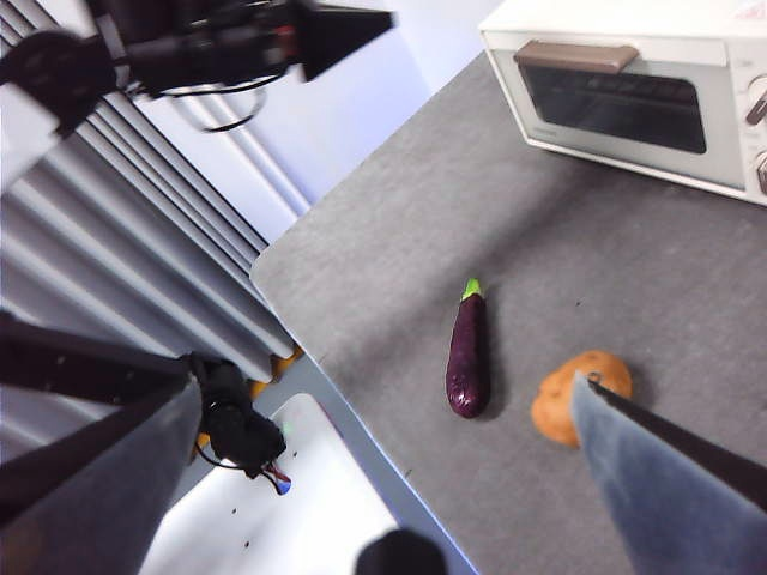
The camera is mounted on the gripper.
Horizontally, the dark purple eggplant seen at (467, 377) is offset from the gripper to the right.
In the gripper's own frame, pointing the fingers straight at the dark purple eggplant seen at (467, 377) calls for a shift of 7.5 centimetres right and 20.6 centimetres down.
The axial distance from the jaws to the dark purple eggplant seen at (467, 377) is 34.9 centimetres.
